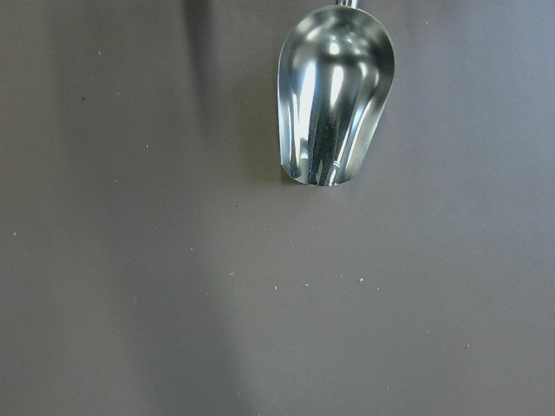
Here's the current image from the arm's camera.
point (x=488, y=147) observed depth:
0.373 m
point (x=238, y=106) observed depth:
0.365 m
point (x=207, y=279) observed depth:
0.369 m
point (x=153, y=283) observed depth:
0.367 m
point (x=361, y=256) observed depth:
0.373 m
